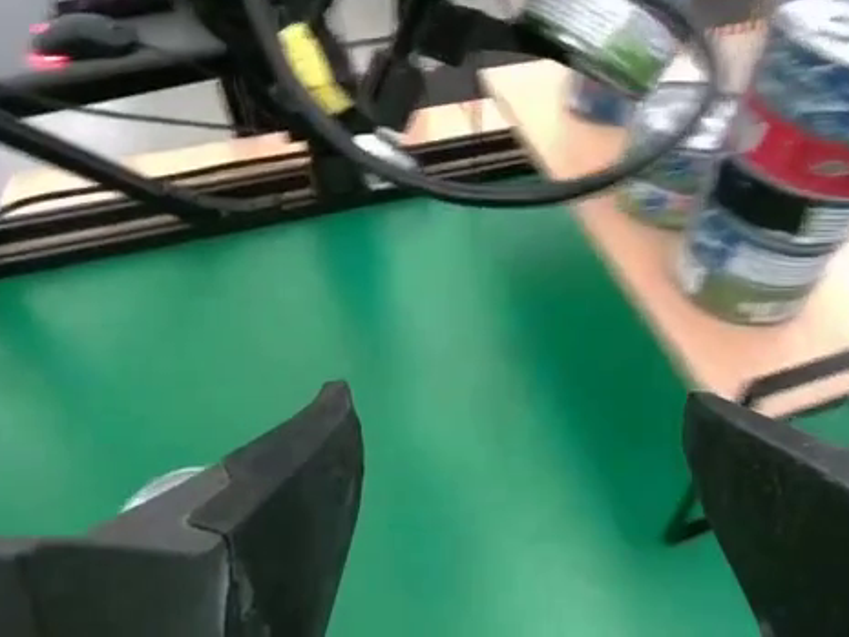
If the end effector travels 20 inches straight along where it's pointed, does it stop short of the silver-lidded tin at column 663, row 190? No.
If the end effector travels 10 inches straight along where it's pointed, does it stop short of the green-labelled tin at column 745, row 280? No.
If the gripper were to line up with the silver-lidded tin at column 663, row 190, would it shift left or right? Right, as far as I can tell.
